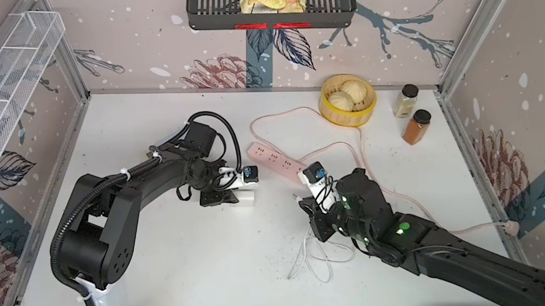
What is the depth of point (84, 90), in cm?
125.5
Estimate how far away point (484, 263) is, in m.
0.510
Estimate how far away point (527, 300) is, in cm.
45.4
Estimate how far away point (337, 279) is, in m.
0.860
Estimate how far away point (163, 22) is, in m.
1.102
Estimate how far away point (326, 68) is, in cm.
123.5
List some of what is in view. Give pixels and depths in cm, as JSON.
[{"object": "clear spice jar", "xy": [403, 108], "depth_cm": 112.0}, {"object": "yellow bowl", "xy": [348, 101], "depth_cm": 111.6}, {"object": "brown spice jar", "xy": [414, 132], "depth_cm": 106.4}]
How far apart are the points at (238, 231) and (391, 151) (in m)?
0.492
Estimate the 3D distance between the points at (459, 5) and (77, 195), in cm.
109.6
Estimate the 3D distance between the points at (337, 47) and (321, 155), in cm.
35.0
